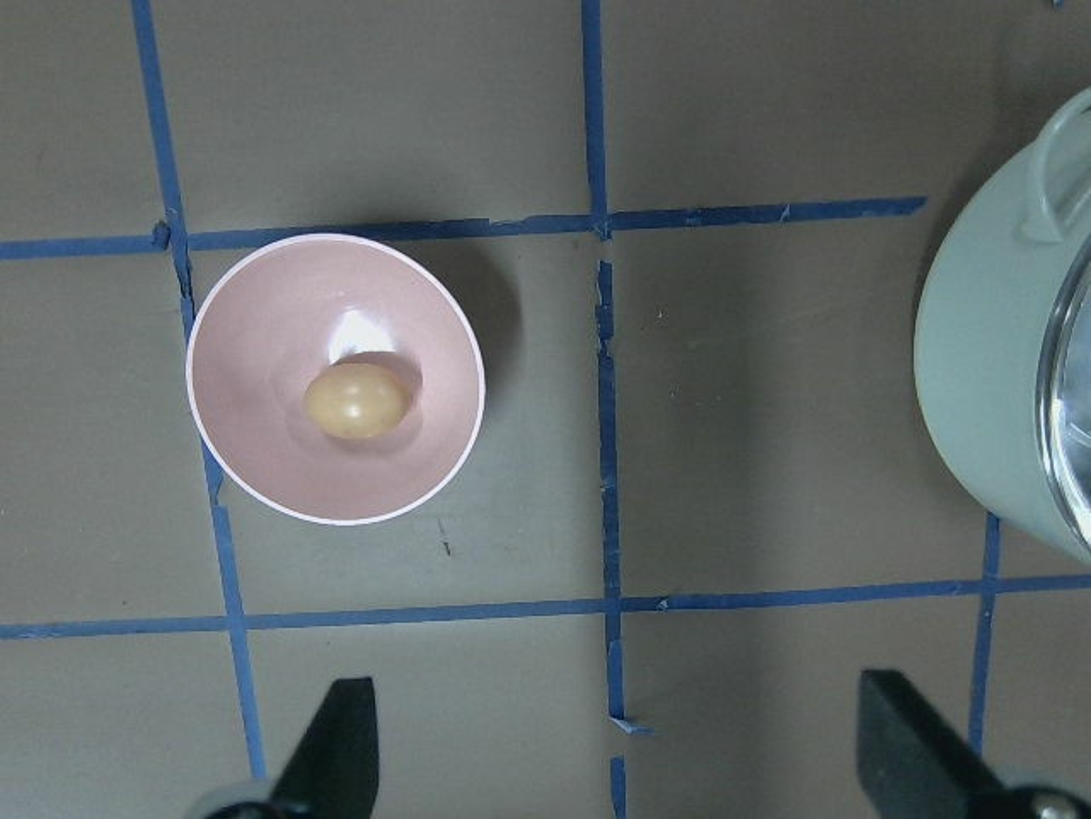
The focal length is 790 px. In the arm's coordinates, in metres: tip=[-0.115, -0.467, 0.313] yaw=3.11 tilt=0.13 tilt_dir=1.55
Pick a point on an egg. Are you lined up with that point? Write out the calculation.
Egg: at (355, 401)
Where the gripper would land: (569, 387)
Offset right in the picture ~ -0.118 m
Offset up in the picture ~ 0.001 m
Picture right, in the arm's axes = (cos(yaw), sin(yaw)) = (cos(3.11), sin(3.11)) = (-1.000, 0.032)
Picture up, in the arm's axes = (-sin(yaw), cos(yaw)) = (-0.032, -1.000)
Move = offset right * picture right + offset up * picture up = -0.118 * (-1.000, 0.032) + 0.001 * (-0.032, -1.000) = (0.118, -0.005) m
New position = tip + move = (-0.115, -0.467) + (0.118, -0.005) = (0.003, -0.472) m
Length of the move = sqrt(0.118**2 + (-0.005)**2) = 0.118 m
Lined up (within 0.02 m)? 0.118 >= 0.02, so no
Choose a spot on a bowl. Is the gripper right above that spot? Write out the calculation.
Bowl: at (258, 342)
Where the gripper would land: (569, 387)
Offset right in the picture ~ -0.172 m
Offset up in the picture ~ 0.033 m
Picture right, in the arm's axes = (cos(yaw), sin(yaw)) = (cos(3.11), sin(3.11)) = (-1.000, 0.032)
Picture up, in the arm's axes = (-sin(yaw), cos(yaw)) = (-0.032, -1.000)
Move = offset right * picture right + offset up * picture up = -0.172 * (-1.000, 0.032) + 0.033 * (-0.032, -1.000) = (0.171, -0.039) m
New position = tip + move = (-0.115, -0.467) + (0.171, -0.039) = (0.056, -0.506) m
Length of the move = sqrt(0.171**2 + (-0.039)**2) = 0.175 m
Lined up (within 0.02 m)? 0.175 >= 0.02, so no
